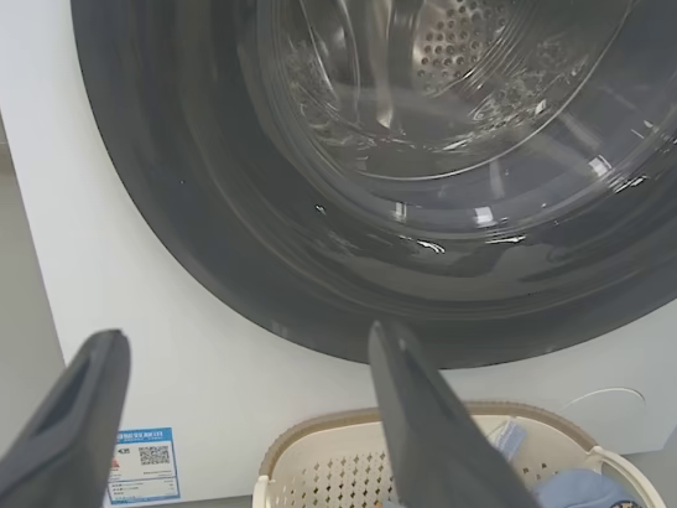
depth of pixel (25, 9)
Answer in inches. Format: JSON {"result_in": 11.9}
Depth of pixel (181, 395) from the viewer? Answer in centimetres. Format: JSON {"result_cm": 48.3}
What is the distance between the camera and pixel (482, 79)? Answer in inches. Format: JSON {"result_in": 17.2}
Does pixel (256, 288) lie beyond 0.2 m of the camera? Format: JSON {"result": true}
